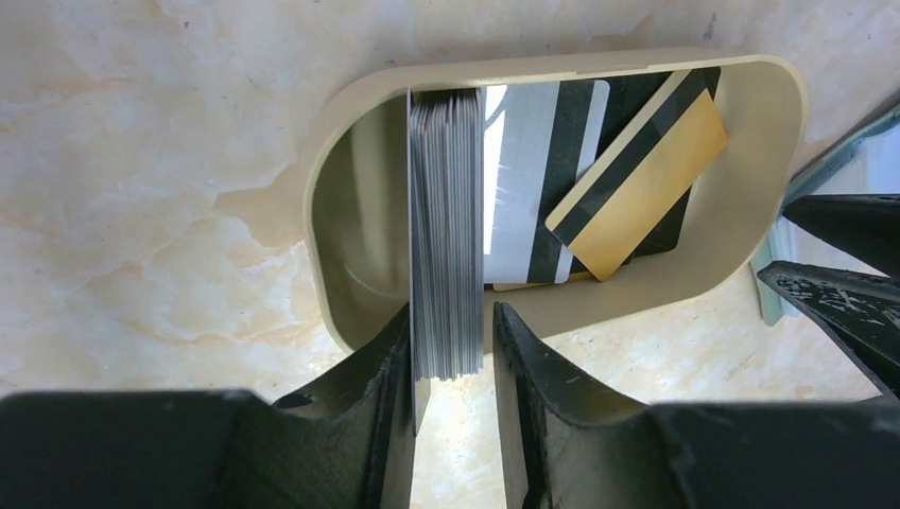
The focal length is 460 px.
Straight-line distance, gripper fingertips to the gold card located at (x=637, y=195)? ~9.9 centimetres
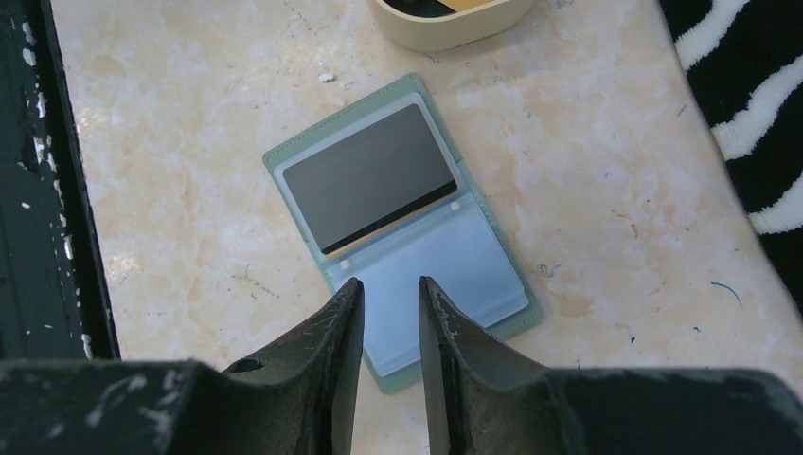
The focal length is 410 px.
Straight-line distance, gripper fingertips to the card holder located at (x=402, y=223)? ~8.5 centimetres
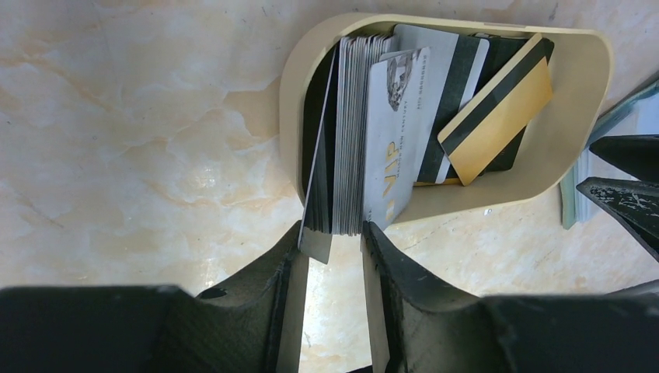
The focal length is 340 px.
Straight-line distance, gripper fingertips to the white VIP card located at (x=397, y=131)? ~5.1 centimetres
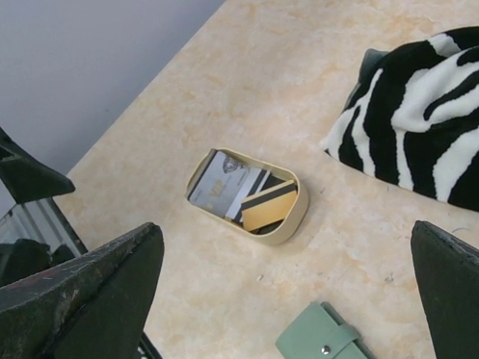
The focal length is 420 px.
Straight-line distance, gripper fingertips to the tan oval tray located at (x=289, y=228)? ~40.2 centimetres
